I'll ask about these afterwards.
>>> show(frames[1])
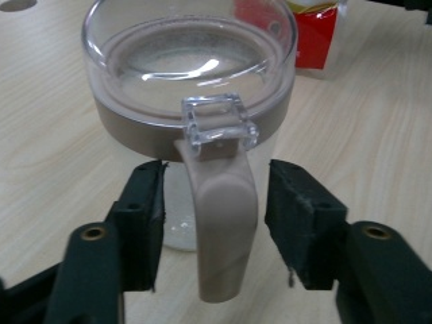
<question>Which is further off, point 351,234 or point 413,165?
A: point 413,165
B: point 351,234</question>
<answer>A</answer>
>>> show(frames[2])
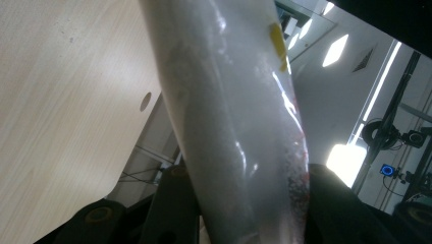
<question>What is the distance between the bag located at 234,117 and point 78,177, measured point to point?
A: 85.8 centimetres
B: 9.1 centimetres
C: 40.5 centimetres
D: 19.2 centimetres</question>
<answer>C</answer>
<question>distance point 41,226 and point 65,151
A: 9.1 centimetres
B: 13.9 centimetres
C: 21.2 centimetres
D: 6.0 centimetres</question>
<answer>B</answer>
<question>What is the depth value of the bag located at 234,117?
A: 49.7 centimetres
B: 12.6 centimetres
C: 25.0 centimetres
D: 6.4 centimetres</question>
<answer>D</answer>
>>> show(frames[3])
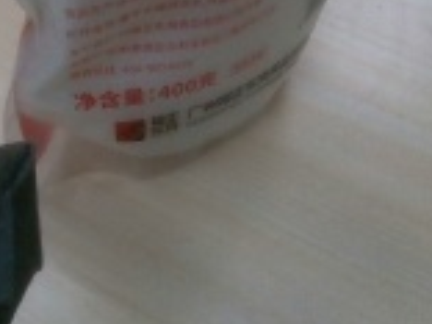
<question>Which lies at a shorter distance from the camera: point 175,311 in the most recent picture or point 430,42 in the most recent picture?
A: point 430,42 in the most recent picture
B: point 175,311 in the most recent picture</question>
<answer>B</answer>
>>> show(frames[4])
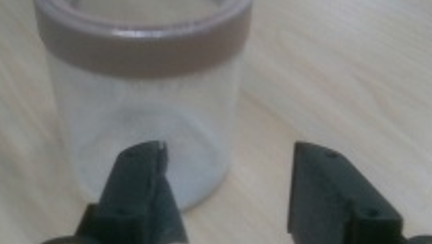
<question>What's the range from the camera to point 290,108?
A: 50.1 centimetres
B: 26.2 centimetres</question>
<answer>B</answer>
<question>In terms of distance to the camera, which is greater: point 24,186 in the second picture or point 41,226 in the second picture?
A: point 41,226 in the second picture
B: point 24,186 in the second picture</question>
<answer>A</answer>
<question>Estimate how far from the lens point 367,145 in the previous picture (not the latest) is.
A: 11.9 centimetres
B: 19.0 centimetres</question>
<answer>B</answer>
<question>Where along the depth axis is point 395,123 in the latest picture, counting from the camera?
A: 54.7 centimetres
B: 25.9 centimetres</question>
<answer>B</answer>
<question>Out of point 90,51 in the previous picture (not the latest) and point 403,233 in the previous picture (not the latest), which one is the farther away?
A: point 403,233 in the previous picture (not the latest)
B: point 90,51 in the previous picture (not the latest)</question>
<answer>A</answer>
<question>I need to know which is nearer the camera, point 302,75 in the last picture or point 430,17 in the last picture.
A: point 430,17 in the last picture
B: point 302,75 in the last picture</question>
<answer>B</answer>
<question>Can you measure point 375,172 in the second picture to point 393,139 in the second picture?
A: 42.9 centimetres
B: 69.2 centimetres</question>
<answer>A</answer>
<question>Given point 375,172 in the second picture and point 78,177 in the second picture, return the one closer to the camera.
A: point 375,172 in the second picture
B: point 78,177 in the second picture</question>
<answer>B</answer>
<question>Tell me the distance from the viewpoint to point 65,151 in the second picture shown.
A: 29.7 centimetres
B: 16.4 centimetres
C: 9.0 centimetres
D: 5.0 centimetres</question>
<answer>A</answer>
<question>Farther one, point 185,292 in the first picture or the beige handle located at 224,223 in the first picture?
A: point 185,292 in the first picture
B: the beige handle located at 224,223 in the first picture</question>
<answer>A</answer>
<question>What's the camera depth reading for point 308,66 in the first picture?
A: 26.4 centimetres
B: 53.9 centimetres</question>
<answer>A</answer>
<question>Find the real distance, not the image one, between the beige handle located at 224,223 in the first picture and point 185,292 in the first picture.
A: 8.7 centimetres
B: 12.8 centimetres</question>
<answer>A</answer>
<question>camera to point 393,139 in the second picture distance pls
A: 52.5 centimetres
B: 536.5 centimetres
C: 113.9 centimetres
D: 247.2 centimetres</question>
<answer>D</answer>
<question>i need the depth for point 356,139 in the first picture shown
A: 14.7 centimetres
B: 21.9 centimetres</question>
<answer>B</answer>
